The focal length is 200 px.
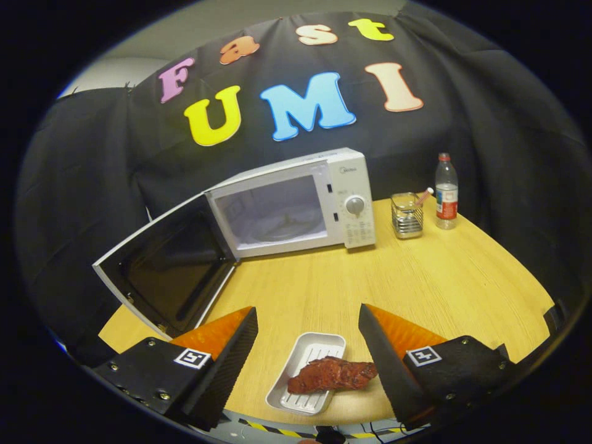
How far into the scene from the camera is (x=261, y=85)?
665 millimetres

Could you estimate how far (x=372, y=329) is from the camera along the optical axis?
0.322ft

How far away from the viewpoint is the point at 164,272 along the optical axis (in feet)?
0.972

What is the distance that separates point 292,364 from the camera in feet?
0.652

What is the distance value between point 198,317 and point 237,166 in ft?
2.314

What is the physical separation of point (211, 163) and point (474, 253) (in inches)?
39.35

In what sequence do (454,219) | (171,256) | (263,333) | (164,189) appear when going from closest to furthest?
(263,333) → (171,256) → (454,219) → (164,189)

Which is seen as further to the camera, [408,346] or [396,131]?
[396,131]

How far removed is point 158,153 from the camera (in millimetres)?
817

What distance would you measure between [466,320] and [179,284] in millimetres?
485

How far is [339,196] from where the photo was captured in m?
0.396

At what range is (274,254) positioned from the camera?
522 millimetres

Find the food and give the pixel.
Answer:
[332,375]

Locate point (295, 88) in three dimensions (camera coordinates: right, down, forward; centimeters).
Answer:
(-1.6, -62.4, 64.8)

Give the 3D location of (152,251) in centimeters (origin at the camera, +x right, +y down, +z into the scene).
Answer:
(-25.0, 5.5, 28.2)

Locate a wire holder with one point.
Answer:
(407, 216)

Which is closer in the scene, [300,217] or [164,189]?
[300,217]

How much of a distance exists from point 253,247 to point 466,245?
51.9 cm

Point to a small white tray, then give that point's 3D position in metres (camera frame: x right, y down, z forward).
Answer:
[309, 351], at (0.016, 0.204, 0.222)

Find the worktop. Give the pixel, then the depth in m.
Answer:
(433,277), 0.281 m

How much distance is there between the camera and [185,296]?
1.054 feet

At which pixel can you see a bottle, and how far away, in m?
(446,192), 0.377 m

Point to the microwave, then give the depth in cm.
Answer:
(291, 200), 48.2 cm
